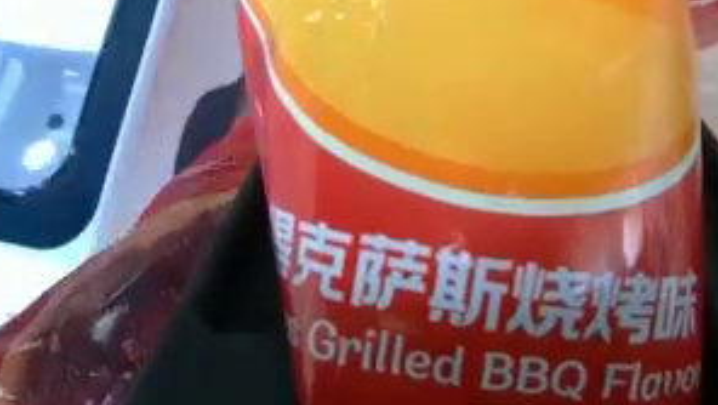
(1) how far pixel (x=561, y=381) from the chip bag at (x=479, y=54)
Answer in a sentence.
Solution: From pixel (x=561, y=381) to the chip bag at (x=479, y=54) it is 3.0 cm.
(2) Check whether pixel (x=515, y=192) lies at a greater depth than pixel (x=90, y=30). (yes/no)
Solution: No
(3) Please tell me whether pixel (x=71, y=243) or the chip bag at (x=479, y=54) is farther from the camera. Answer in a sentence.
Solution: Comparing the chip bag at (x=479, y=54) and pixel (x=71, y=243), the more distant object is pixel (x=71, y=243).
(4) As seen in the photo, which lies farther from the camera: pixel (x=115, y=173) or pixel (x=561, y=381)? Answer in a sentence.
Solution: Of pixel (x=115, y=173) and pixel (x=561, y=381), the camera is farther from pixel (x=115, y=173).
